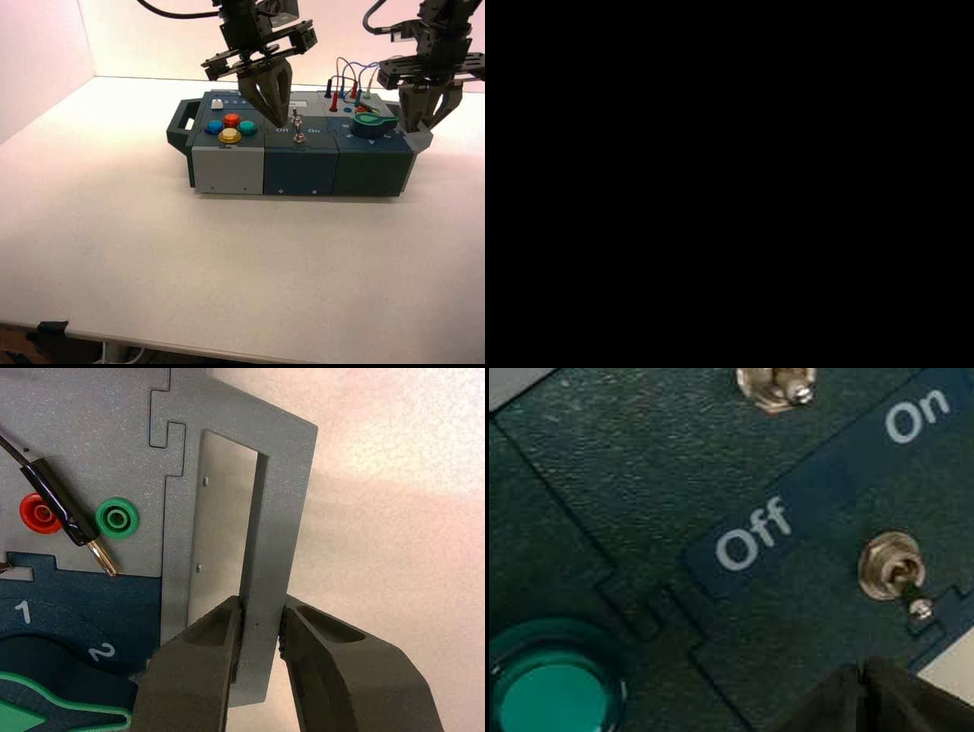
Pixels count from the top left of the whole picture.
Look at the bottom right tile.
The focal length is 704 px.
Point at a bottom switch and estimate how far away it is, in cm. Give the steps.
Pixel: (892, 572)
Edges: (858, 583), (926, 572)
Size in the image = sqrt((926 - 858)**2 + (583 - 572)**2) = 69 px
True size ~ 1.6 cm
Distance = focal length * true size / size in the image = 704 * 1.6 / 69 = 16.3 cm
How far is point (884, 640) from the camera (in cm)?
17.6
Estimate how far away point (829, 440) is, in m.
0.153
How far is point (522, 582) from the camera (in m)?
0.135
